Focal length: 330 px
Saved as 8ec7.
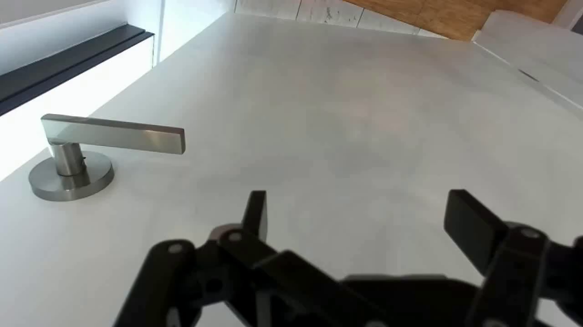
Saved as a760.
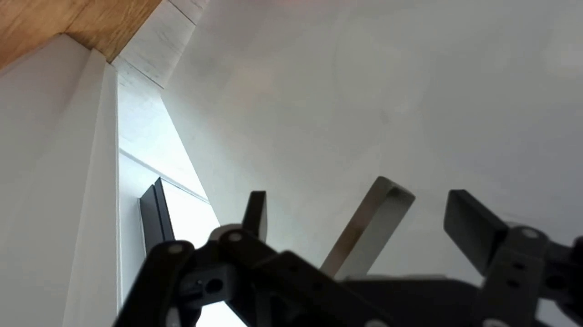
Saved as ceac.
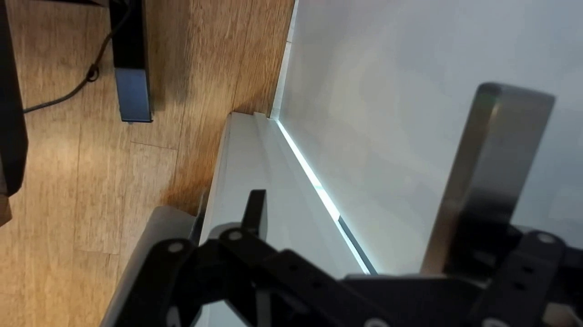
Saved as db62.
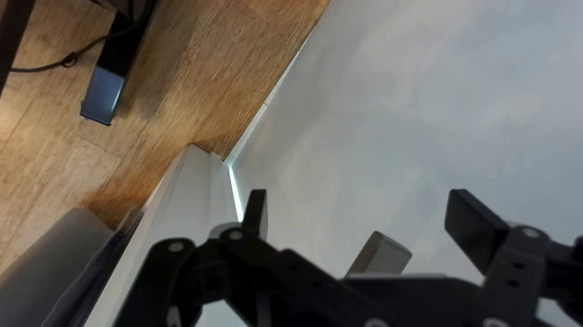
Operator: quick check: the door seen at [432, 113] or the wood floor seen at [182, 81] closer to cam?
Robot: the door
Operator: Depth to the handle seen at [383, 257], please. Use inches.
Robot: 7.1 inches
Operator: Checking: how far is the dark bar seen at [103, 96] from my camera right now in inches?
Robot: 35.9 inches
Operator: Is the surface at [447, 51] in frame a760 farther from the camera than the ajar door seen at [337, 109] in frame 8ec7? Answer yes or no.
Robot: no
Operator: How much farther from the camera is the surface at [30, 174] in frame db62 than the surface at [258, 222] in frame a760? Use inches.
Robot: 36.1 inches
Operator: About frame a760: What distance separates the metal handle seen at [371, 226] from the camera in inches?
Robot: 6.5 inches
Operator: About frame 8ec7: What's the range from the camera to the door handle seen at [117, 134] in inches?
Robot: 11.4 inches
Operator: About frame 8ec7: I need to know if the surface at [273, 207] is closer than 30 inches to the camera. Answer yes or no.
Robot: yes
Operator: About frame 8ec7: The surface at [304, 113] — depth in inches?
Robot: 19.6 inches
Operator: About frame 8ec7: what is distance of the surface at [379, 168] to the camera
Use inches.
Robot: 15.9 inches
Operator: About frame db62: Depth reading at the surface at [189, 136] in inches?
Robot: 42.4 inches
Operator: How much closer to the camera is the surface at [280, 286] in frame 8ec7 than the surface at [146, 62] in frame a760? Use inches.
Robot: 32.1 inches
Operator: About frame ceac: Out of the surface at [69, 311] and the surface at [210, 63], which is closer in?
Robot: the surface at [210, 63]
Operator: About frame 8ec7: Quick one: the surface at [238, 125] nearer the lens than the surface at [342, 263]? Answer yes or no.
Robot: no
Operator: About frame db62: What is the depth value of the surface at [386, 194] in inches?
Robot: 17.4 inches
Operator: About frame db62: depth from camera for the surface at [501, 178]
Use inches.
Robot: 12.0 inches
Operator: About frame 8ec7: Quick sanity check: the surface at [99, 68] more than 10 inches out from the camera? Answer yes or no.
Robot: yes
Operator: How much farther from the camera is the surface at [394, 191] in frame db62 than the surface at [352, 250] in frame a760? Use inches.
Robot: 10.4 inches
